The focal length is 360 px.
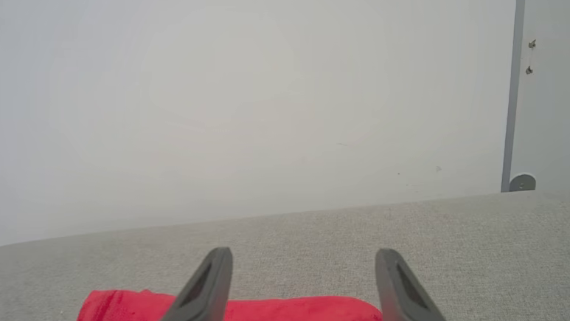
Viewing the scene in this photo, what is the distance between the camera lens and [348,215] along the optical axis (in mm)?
429

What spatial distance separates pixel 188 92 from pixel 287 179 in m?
0.221

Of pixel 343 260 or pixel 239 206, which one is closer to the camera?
pixel 343 260

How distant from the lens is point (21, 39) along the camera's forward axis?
26.39 inches

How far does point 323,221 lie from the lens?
42.5 centimetres

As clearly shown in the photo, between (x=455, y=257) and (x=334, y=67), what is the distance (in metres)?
0.361

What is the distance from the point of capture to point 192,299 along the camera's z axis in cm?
8.5

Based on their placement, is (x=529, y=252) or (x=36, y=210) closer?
(x=529, y=252)

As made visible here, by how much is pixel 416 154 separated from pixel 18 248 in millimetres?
673

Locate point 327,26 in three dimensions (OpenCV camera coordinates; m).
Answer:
(0.062, -0.190, 0.563)

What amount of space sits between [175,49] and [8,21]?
299 mm

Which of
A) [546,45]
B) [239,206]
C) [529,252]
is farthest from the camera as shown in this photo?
[239,206]

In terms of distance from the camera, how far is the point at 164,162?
0.705 metres

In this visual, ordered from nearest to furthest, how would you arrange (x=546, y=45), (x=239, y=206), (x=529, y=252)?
(x=529, y=252) < (x=546, y=45) < (x=239, y=206)

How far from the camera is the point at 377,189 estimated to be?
635 mm

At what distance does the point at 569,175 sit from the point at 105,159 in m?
0.824

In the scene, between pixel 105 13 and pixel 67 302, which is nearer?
pixel 67 302

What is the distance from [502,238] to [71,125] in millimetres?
735

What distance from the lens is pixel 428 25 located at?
0.533 meters

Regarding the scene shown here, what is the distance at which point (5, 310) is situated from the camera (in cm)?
39.0

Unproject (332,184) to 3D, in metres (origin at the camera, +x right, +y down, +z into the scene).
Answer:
(0.085, 0.044, 0.649)

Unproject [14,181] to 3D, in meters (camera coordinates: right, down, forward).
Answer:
(-0.584, 0.046, 0.800)

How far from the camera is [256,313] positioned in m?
0.243
